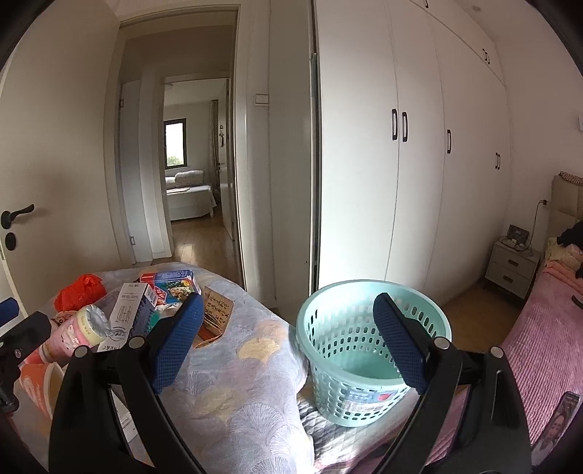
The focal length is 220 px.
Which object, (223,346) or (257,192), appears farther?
(257,192)

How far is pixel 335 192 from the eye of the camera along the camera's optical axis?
704mm

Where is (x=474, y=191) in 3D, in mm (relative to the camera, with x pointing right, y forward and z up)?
(1150, 1040, 286)

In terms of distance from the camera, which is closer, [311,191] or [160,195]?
[311,191]

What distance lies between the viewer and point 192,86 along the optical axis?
9.684 feet

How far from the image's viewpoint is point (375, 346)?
0.463m

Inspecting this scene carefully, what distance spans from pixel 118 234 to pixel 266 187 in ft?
3.211

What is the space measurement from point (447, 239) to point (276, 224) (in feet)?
3.244

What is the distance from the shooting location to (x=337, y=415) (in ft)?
1.005

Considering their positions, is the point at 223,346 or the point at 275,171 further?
the point at 275,171

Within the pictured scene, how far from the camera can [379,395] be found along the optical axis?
23.6 centimetres

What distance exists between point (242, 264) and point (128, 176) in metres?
1.703

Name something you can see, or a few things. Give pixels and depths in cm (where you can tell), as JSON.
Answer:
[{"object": "nightstand", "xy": [513, 265]}, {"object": "pink bed", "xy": [547, 335]}, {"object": "teal basket", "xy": [364, 350], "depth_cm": 47.3}]

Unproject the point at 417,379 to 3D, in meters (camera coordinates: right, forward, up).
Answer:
(0.046, 0.060, -0.052)

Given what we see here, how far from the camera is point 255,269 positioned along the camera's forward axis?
1.354m

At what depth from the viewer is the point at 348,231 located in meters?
0.776

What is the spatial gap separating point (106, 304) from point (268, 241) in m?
1.082

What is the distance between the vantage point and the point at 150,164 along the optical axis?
192.1 cm
